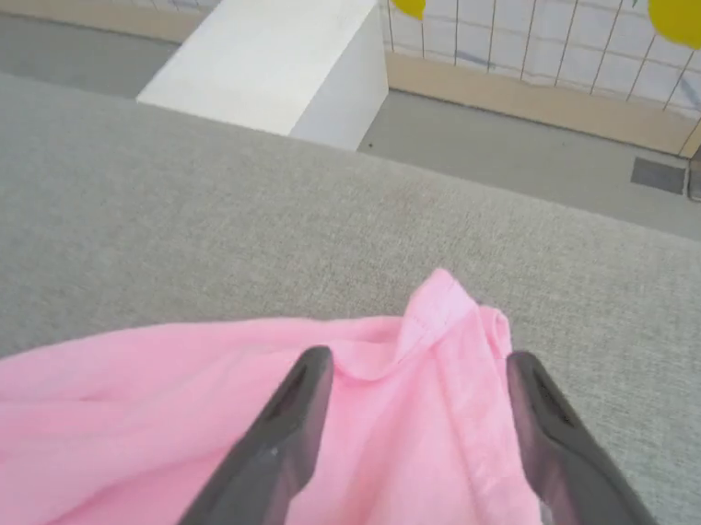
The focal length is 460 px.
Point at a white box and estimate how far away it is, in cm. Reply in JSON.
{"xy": [274, 64], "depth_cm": 56.9}
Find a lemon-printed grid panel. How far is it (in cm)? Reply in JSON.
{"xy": [597, 46], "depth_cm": 55.7}
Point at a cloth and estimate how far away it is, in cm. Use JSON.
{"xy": [43, 507], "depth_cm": 12.8}
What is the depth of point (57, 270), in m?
0.186
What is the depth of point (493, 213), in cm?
20.2
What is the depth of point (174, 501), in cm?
13.4
